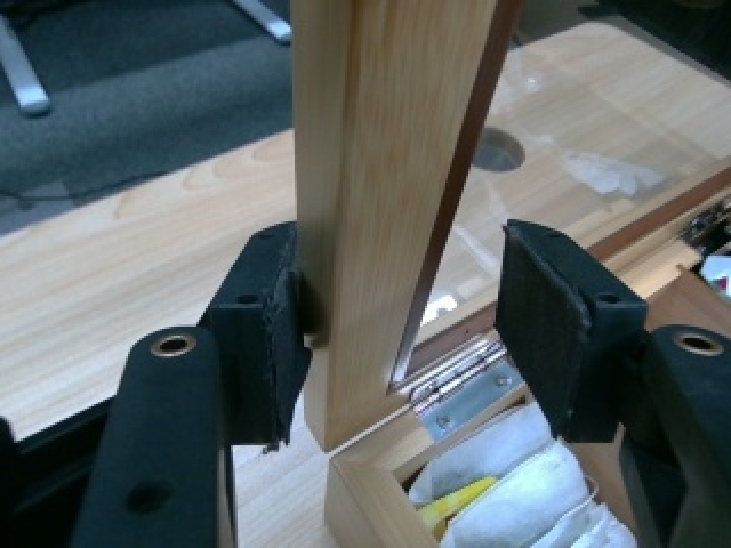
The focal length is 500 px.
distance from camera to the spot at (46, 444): 6.7 centimetres
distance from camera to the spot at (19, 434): 20.0 centimetres
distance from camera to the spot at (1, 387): 21.1 centimetres
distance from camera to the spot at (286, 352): 9.2 centimetres
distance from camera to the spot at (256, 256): 9.7 centimetres
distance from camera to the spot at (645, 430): 7.2 centimetres
